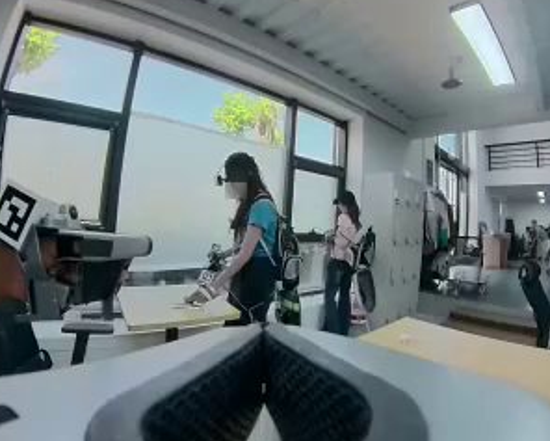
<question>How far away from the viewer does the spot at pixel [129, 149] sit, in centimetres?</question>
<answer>212.4</answer>
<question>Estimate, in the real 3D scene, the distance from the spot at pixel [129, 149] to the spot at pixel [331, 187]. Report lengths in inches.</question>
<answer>94.5</answer>
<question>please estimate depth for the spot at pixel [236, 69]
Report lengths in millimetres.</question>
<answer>2413</answer>
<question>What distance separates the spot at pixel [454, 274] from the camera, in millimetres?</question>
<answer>4214</answer>
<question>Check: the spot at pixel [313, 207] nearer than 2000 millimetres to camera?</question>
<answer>no</answer>
